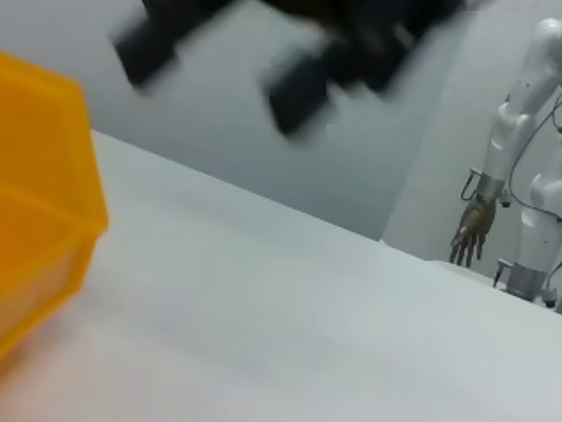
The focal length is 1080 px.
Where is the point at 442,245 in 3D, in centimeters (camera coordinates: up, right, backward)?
(-8.4, 39.2, -264.7)

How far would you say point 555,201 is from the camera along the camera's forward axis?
1865 millimetres

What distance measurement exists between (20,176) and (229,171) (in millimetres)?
430

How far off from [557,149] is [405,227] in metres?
0.834

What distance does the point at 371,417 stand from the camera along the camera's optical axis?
57.3cm

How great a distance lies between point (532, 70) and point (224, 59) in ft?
5.148

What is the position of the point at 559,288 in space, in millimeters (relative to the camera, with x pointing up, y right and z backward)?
(-143, 519, -2048)

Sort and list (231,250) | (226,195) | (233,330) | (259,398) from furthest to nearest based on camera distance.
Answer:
(226,195), (231,250), (233,330), (259,398)

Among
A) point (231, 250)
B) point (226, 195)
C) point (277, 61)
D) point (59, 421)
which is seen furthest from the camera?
point (277, 61)

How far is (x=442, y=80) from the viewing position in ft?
3.018

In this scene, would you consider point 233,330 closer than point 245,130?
Yes

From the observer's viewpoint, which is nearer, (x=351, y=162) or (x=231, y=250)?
(x=231, y=250)

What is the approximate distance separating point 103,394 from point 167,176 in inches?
13.03

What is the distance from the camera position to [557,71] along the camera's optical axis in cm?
228.2

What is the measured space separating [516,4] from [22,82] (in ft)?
6.922

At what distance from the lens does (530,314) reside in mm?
807

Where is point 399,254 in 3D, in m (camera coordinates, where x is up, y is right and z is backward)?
(-0.033, 0.090, -0.827)

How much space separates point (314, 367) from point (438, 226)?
207.6 centimetres

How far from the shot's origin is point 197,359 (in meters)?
0.564

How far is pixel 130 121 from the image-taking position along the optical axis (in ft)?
3.017

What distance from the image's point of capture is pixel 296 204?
0.953 metres

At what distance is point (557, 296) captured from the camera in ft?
6.730
